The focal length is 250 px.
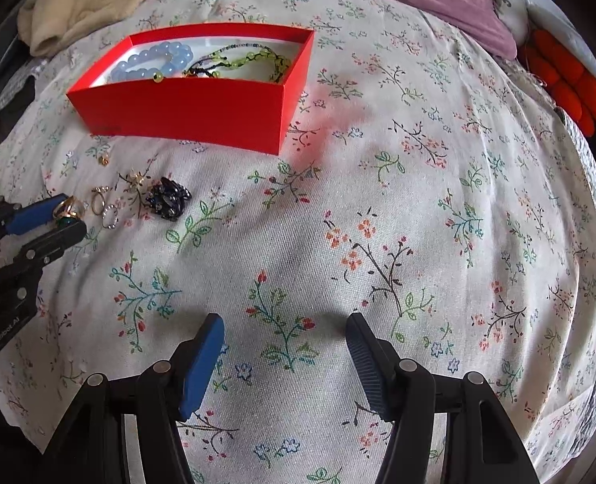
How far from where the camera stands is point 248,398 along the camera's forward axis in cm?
10.2

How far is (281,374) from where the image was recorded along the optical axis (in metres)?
0.108

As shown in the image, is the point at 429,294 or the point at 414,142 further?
the point at 414,142

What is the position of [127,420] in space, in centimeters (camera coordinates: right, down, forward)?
(-9.6, 9.9, 8.5)

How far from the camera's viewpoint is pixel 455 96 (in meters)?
0.197

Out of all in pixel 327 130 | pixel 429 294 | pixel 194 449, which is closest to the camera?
pixel 194 449

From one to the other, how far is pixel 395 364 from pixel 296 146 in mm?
143

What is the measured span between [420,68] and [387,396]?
1.009 ft

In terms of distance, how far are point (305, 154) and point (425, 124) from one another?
11.8cm

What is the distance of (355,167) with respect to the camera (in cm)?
14.9

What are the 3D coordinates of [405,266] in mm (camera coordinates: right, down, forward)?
(62, 14, 132)

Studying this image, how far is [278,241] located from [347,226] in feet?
0.127

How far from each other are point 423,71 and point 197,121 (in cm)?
24.8

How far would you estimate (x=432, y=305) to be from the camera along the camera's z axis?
0.128 meters

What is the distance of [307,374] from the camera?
10.9 cm

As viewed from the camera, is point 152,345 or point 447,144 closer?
point 152,345

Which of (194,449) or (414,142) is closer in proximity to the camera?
(194,449)

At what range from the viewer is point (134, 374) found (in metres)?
0.098

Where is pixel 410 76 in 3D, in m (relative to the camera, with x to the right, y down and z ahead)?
(0.121, -0.177, 0.196)

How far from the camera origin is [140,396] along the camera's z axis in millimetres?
52

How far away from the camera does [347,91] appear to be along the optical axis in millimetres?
181

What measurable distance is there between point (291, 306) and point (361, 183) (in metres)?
0.084

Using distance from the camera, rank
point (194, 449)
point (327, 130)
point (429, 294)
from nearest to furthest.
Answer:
1. point (194, 449)
2. point (429, 294)
3. point (327, 130)
